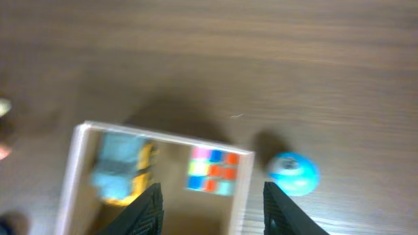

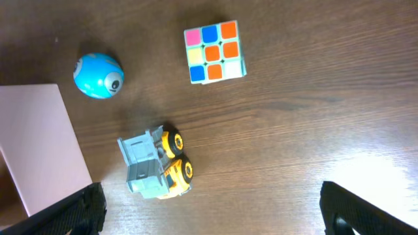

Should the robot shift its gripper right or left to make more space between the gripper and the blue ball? Right.
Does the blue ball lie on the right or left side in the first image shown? Right.
